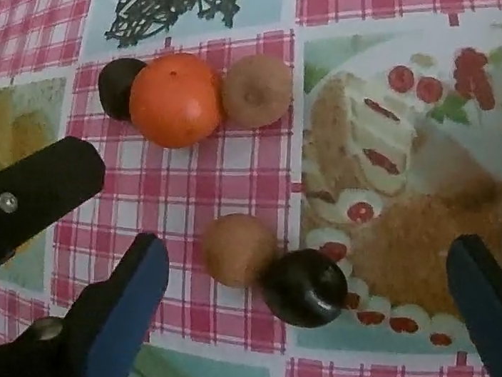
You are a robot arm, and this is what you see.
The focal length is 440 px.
Judging by eye, the brown kiwi at 260,83 is 14.2cm from the camera.
The real-world width of the brown kiwi at 260,83 is close to 2.4cm.
The range from the camera to the orange at 172,102 is 14.4cm.
